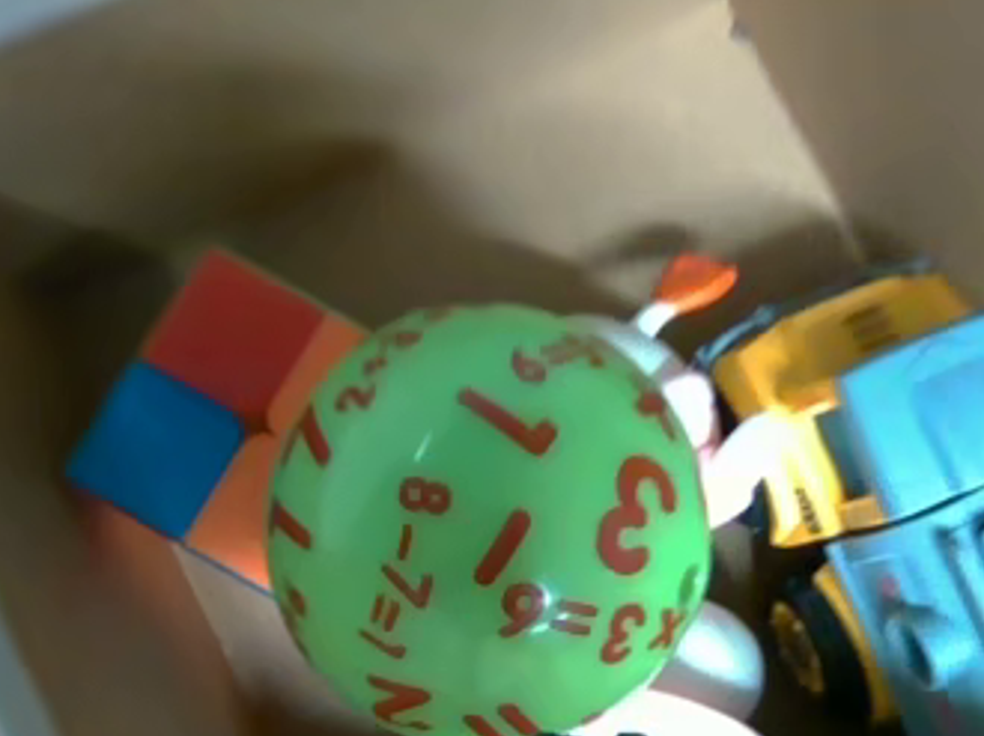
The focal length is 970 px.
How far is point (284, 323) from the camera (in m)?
0.172
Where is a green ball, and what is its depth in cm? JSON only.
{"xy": [490, 531], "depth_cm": 11.5}
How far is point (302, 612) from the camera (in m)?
0.124
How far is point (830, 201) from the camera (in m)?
0.241
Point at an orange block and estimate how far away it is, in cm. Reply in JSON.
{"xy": [231, 525], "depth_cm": 16.5}
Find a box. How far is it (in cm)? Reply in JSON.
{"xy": [451, 99], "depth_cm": 22.2}
